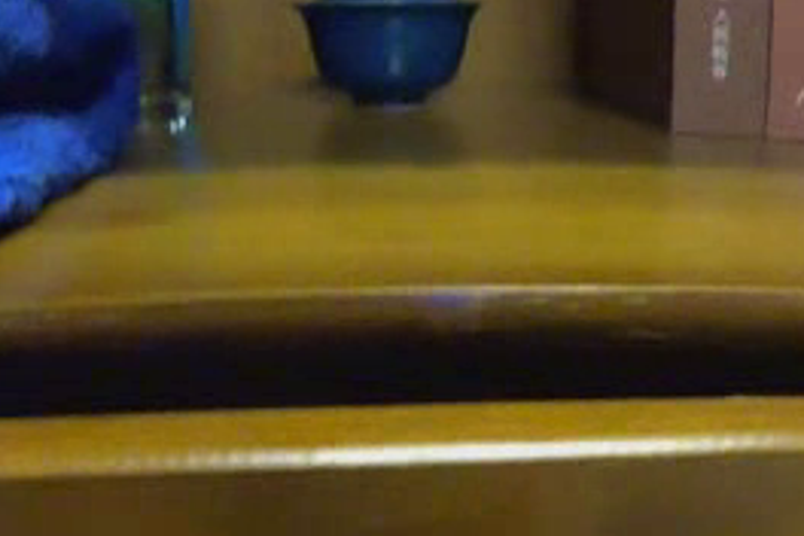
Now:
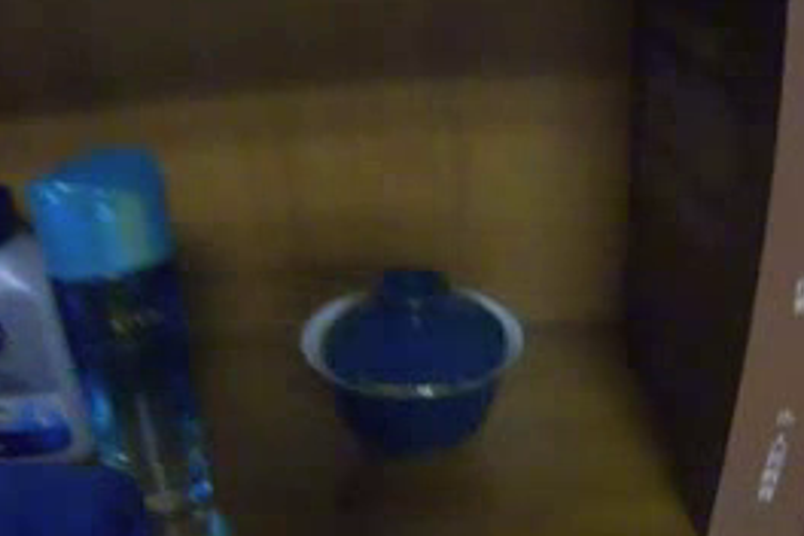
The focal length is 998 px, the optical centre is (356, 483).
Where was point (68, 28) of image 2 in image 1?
out of view
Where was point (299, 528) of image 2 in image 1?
[279, 128]
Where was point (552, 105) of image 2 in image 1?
out of view
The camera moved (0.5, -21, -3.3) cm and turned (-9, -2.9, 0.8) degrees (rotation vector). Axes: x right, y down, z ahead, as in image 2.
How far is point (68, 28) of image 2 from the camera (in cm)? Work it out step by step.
Same point in image 1: out of view, so can't triangulate
Estimated depth ≈ 35.4 cm
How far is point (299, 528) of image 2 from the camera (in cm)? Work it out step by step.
Same point in image 1: (279, 128)
Lens distortion: too large to triangulate
Estimated depth ≈ 33.7 cm
